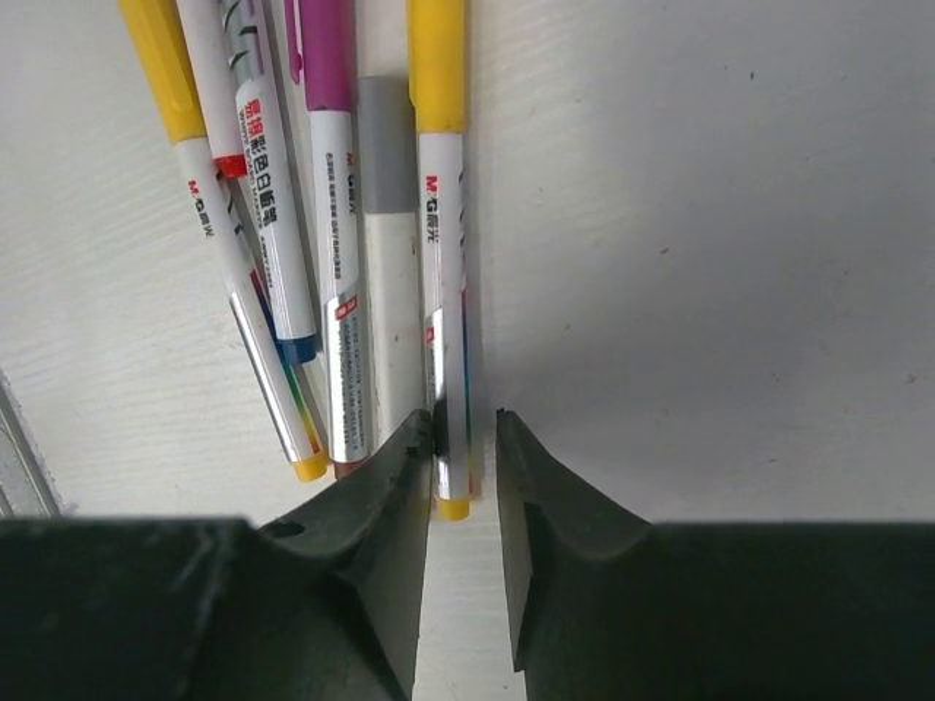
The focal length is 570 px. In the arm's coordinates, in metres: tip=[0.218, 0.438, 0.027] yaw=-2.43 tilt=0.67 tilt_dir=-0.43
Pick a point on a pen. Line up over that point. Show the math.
Pen: pixel (326, 21)
Spot straight below the gripper: (464, 421)
Offset right in the picture ~ -0.030 m
Offset up in the picture ~ 0.095 m
Picture right, in the arm's axes = (cos(yaw), sin(yaw)) = (cos(-2.43), sin(-2.43)) = (-0.757, -0.653)
Picture up, in the arm's axes = (-sin(yaw), cos(yaw)) = (0.653, -0.757)
Move = offset right * picture right + offset up * picture up = -0.030 * (-0.757, -0.653) + 0.095 * (0.653, -0.757) = (0.085, -0.052) m
New position = tip + move = (0.218, 0.438) + (0.085, -0.052) = (0.303, 0.386) m
Length of the move = sqrt(0.085**2 + (-0.052)**2) = 0.100 m
Lined up already (within 0.02 m)? 0.100 >= 0.02, so no
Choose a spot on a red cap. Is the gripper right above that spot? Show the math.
Red cap: pixel (231, 167)
Spot straight below the gripper: (464, 421)
Offset right in the picture ~ -0.064 m
Offset up in the picture ~ 0.064 m
Picture right, in the arm's axes = (cos(yaw), sin(yaw)) = (cos(-2.43), sin(-2.43)) = (-0.757, -0.653)
Picture up, in the arm's axes = (-sin(yaw), cos(yaw)) = (0.653, -0.757)
Move = offset right * picture right + offset up * picture up = -0.064 * (-0.757, -0.653) + 0.064 * (0.653, -0.757) = (0.090, -0.007) m
New position = tip + move = (0.218, 0.438) + (0.090, -0.007) = (0.308, 0.431) m
Length of the move = sqrt(0.090**2 + (-0.007)**2) = 0.090 m
Lined up (within 0.02 m)? 0.090 >= 0.02, so no
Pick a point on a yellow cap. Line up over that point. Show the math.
Yellow cap: pixel (154, 25)
Spot straight below the gripper: (464, 421)
Offset right in the picture ~ -0.078 m
Offset up in the picture ~ 0.098 m
Picture right, in the arm's axes = (cos(yaw), sin(yaw)) = (cos(-2.43), sin(-2.43)) = (-0.757, -0.653)
Picture up, in the arm's axes = (-sin(yaw), cos(yaw)) = (0.653, -0.757)
Move = offset right * picture right + offset up * picture up = -0.078 * (-0.757, -0.653) + 0.098 * (0.653, -0.757) = (0.123, -0.023) m
New position = tip + move = (0.218, 0.438) + (0.123, -0.023) = (0.341, 0.415) m
Length of the move = sqrt(0.123**2 + (-0.023)**2) = 0.125 m
Lined up already (within 0.02 m)? 0.125 >= 0.02, so no
